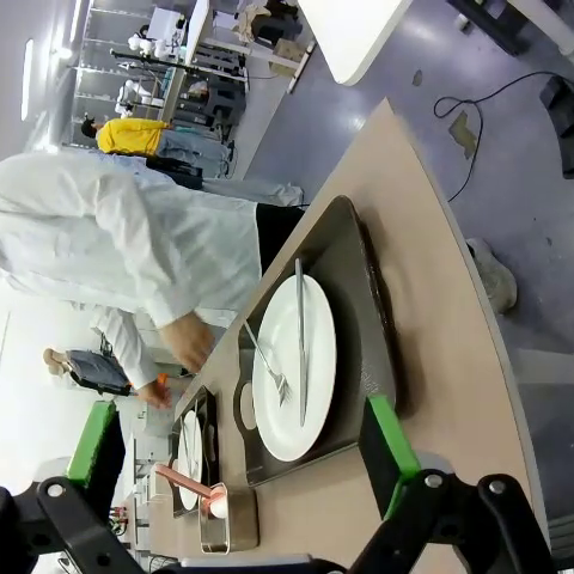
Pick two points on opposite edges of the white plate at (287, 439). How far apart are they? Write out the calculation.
Physical size: about 25.4 cm
Edges: (294, 276), (294, 459)
Apparent size = 459 - 276 = 183 px
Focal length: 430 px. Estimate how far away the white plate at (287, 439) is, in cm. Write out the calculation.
Depth = focal length * physical size / apparent size = 430 * 25.4 / 183 = 59.7 cm
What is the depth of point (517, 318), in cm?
116.2
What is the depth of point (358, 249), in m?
0.503
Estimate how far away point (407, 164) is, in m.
0.440
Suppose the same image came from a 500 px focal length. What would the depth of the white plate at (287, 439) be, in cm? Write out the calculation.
Depth = focal length * physical size / apparent size = 500 * 25.4 / 183 = 69.4 cm
